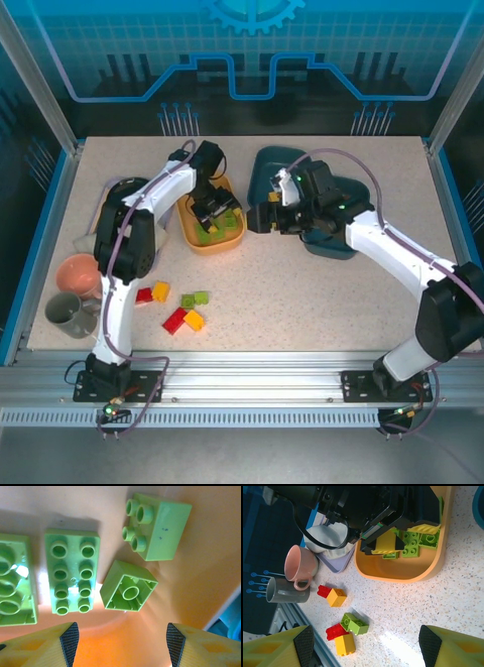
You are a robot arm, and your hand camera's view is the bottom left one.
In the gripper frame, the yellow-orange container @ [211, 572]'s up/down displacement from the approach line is 1.5 inches up.
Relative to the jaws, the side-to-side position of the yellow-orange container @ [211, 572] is 1.9 inches to the right.
